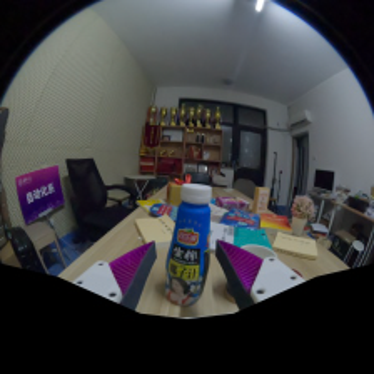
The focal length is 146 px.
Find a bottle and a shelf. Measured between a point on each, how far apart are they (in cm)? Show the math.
Bottle: pixel (189, 248), depth ≈ 17.7 cm
Shelf: pixel (186, 144), depth ≈ 311.9 cm
Offset in the image plane ≈ 99.8 cm
Depth offset = 311.9 − 17.7 = 294.2 cm
Distance = √(offset in the image plane² + depth offset²) = √(99.8² + 294.2²) = 310.7 cm
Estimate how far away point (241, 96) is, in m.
3.088
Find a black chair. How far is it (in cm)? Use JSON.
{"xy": [92, 189], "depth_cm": 126.4}
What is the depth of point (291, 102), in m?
2.748
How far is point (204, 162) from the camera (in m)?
3.215
